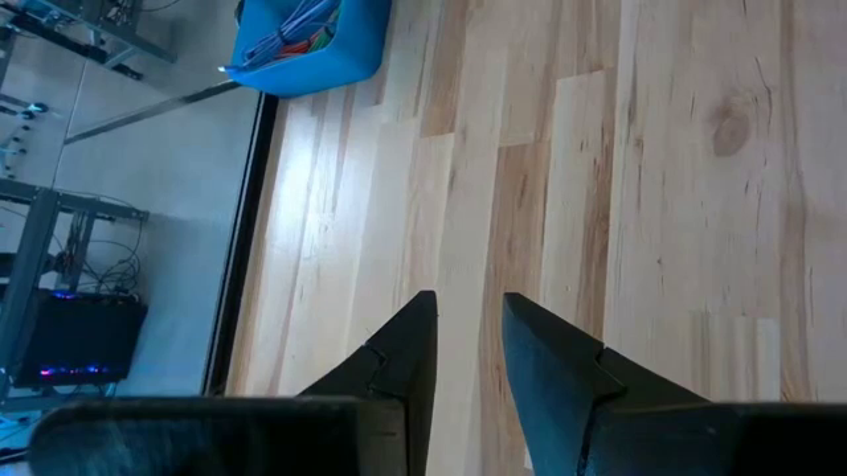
what's the forward distance to the blue bin seen at column 339, row 65 from the fingertips along the approach axis
A) 368 mm
B) 80 mm
C) 37 mm
D) 171 mm
Answer:
A
Left or right of the gripper: the blue bin seen at column 339, row 65?
A) right
B) left
Answer:
B
Report the blue bin seen at column 339, row 65's offset above or below the gripper's aim line in the end effector's frame.
A) down 76 mm
B) up 76 mm
Answer:
B
